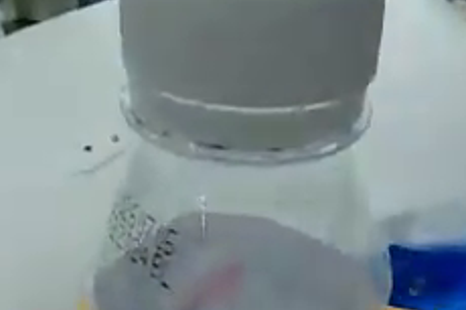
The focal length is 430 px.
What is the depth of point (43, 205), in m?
0.39
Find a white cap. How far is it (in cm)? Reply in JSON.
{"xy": [248, 37], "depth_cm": 5.4}
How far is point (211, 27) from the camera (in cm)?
5.4
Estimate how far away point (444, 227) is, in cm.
26.6
